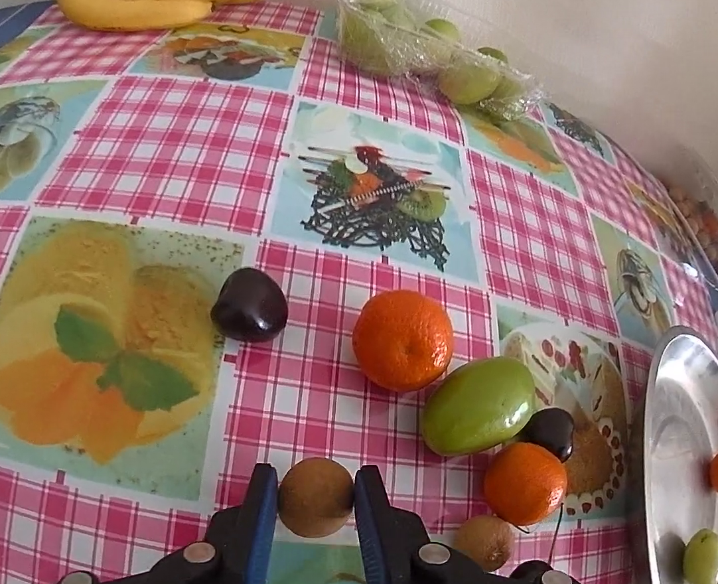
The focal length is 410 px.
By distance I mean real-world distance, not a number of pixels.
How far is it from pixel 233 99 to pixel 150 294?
0.492ft

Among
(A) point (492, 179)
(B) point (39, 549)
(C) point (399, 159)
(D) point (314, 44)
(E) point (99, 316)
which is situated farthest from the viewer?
(D) point (314, 44)

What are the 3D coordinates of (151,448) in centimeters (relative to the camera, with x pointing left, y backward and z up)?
(7.7, -12.9, -5.6)

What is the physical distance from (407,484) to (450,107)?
11.61 inches

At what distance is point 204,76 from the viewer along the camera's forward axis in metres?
0.24

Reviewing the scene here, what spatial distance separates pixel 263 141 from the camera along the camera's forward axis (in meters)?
0.23

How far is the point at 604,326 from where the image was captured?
252mm

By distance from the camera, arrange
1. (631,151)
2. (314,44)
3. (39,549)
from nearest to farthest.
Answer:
(39,549)
(314,44)
(631,151)

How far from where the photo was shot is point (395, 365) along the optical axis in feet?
0.49

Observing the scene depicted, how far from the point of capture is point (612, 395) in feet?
0.74

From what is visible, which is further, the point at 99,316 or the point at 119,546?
the point at 99,316

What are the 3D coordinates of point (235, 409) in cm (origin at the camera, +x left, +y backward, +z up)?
(4.8, -14.8, -4.5)

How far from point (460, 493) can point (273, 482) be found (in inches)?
3.75

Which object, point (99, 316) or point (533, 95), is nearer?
point (99, 316)

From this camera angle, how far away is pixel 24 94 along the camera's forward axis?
197mm

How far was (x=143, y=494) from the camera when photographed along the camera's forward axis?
0.392 ft

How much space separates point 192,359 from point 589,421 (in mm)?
219

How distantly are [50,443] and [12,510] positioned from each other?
0.03 metres

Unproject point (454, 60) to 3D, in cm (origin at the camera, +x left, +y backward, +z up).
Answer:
(-7.7, -27.6, 18.3)

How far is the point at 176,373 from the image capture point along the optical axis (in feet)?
0.48

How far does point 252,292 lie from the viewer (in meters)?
0.15

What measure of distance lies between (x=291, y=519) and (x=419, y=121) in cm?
27.2
